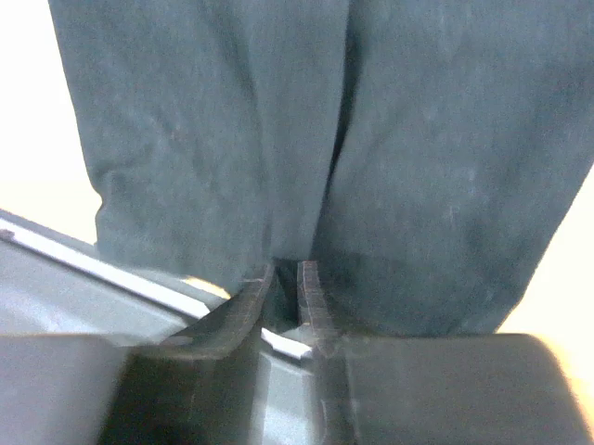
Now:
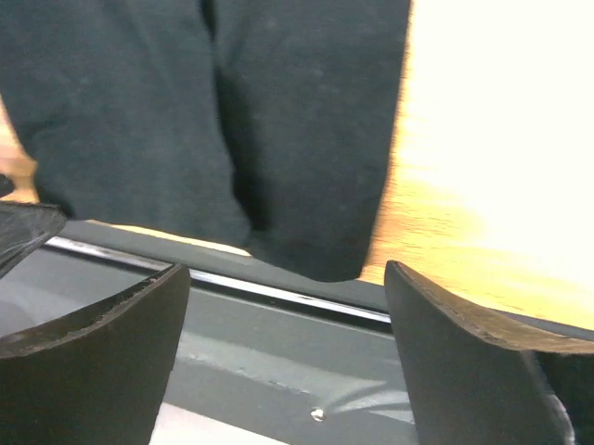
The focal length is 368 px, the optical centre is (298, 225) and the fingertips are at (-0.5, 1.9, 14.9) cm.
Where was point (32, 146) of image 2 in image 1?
[103, 185]
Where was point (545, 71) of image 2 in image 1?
out of view
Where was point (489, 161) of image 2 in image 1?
out of view
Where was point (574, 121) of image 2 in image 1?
out of view
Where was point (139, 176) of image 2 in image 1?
[220, 237]
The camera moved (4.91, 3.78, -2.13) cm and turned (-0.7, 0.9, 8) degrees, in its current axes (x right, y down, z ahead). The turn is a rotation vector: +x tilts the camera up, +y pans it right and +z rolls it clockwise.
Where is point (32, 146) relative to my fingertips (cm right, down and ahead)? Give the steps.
Match in image 1: (103, 185)
Lens distortion: small
Without the rotation = (103, 185) rotated by (0.7, -0.9, -8) degrees = (91, 208)
Parallax in y = 208 - 146 = 62 px
Pixels from centre = 208 - 225 = -17 px
Depth = (focal length * move down - pixels from centre * move ahead) / parallax = (368 * 3.78 - (-17) * (-2.13)) / 62 = (1391.04 - 36.21) / 62 = 1354.83 / 62 = 21.9 cm
Right of the camera ~ -16.1 cm
Down from the camera ~ -4.7 cm
From the fingertips = (right, down, depth) - fingertips = (-16.1, -4.7, 21.9) - (-0.5, 1.9, 14.9) = (-15.6, -6.6, 7.0) cm
Between the fingers? no
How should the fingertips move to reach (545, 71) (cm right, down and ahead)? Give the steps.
Match in image 1: out of view, so can't triangulate
Estimated depth ~ 13.5 cm
Right of the camera = (x - centre x) * depth / focal length = (545 - 298) * 13.5 / 368 = 9.1 cm
Down from the camera = (y - centre y) * depth / focal length = (71 - 225) * 13.5 / 368 = -5.6 cm
From the fingertips = (right, down, depth) - fingertips = (9.1, -5.6, 13.5) - (-0.5, 1.9, 14.9) = (9.6, -7.5, -1.4) cm
Between the fingers? no
